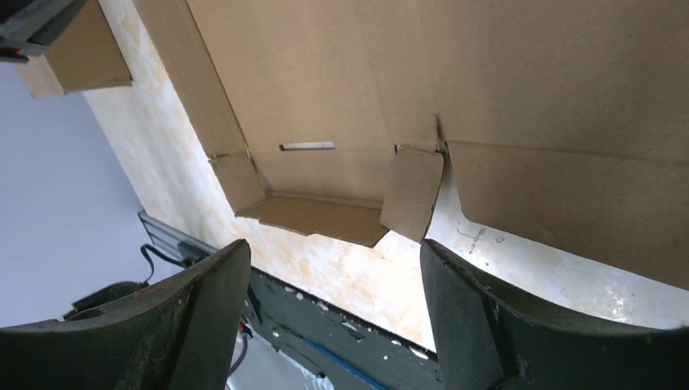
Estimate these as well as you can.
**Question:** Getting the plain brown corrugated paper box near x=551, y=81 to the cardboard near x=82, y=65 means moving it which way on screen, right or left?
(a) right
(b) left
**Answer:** b

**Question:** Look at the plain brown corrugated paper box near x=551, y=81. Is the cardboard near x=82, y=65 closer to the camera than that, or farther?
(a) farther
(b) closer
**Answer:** a

